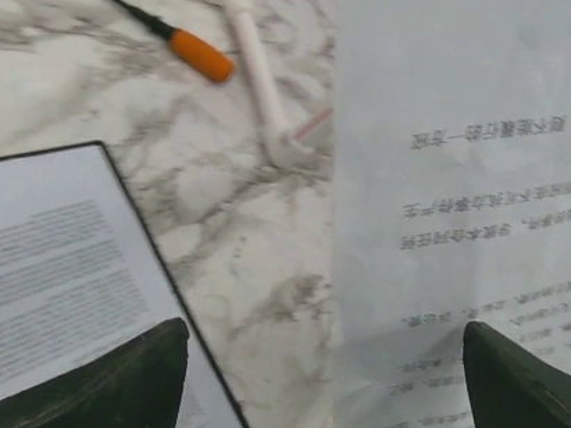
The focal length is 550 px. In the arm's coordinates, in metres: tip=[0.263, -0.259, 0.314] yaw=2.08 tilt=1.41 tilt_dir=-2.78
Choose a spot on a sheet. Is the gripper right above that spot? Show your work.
Sheet: at (561, 93)
Spot straight below the gripper: (324, 332)
Gap right in the picture ≈ 0.011 m
Gap up in the picture ≈ 0.043 m
Picture right, in the arm's axes = (cos(yaw), sin(yaw)) = (cos(2.08), sin(2.08)) = (-0.487, 0.873)
Picture up, in the arm's axes = (-sin(yaw), cos(yaw)) = (-0.873, -0.487)
Move = gap right × picture right + gap up × picture up = 0.011 × (-0.487, 0.873) + 0.043 × (-0.873, -0.487) = (-0.043, -0.011) m
Target = tip + move = (0.263, -0.259) + (-0.043, -0.011) = (0.220, -0.270) m
Distance to move = √((-0.043)² + (-0.011)²) = 0.044 m
Lined up (within 0.02 m)? 0.044 ≥ 0.02, so no
